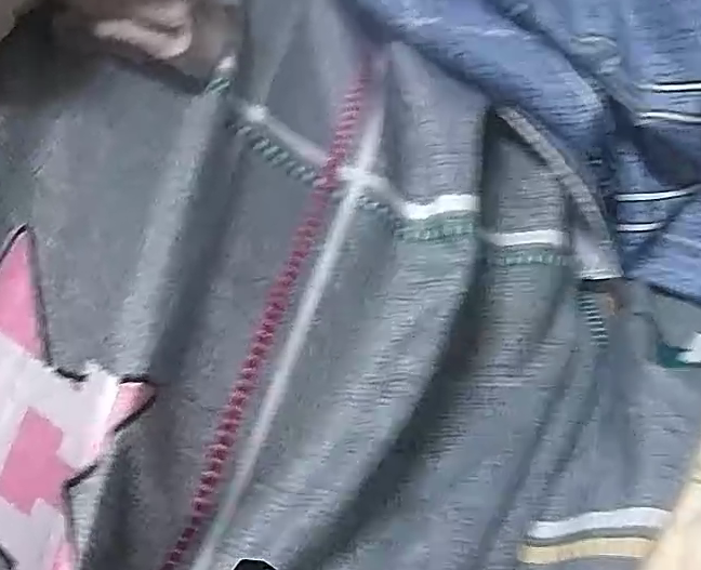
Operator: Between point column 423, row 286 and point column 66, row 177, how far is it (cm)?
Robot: 12.0 cm
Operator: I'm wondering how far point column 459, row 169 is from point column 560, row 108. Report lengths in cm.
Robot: 6.0 cm
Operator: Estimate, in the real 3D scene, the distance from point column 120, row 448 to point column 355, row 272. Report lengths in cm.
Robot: 9.4 cm
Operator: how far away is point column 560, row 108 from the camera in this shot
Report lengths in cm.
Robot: 25.4 cm
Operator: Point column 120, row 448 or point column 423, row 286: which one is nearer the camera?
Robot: point column 120, row 448
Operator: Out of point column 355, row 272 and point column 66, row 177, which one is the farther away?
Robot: point column 355, row 272
